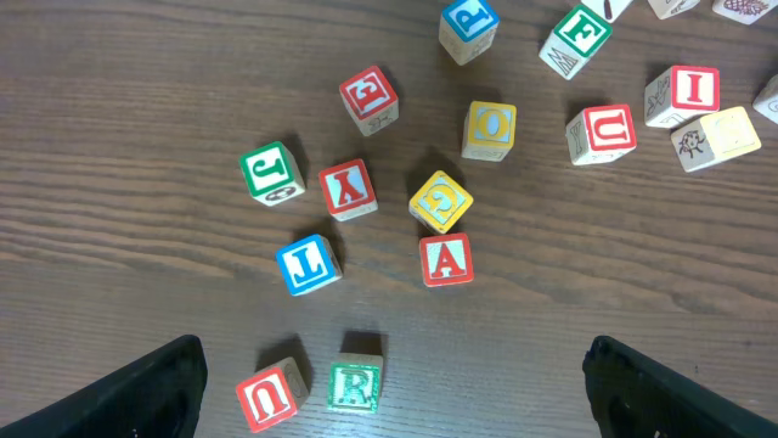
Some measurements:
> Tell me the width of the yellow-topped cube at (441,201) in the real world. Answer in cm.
About 3.0 centimeters.
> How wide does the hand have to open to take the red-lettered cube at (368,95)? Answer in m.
About 0.033 meters.
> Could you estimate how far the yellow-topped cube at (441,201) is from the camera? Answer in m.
About 0.247 meters.
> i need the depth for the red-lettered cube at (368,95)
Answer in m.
About 0.259 meters.
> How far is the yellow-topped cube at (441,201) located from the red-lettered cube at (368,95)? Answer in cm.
About 8.5 centimeters.
